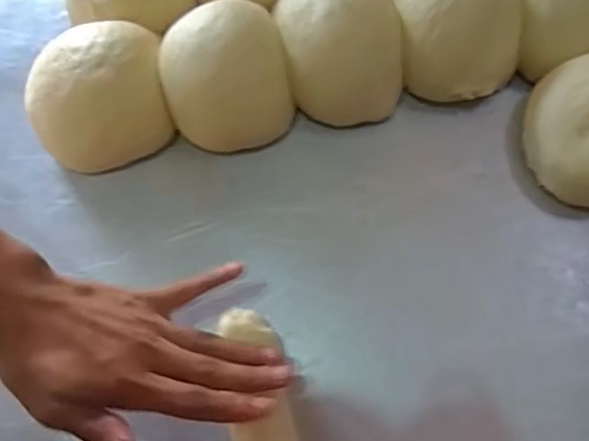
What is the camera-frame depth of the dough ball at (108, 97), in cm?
42.4
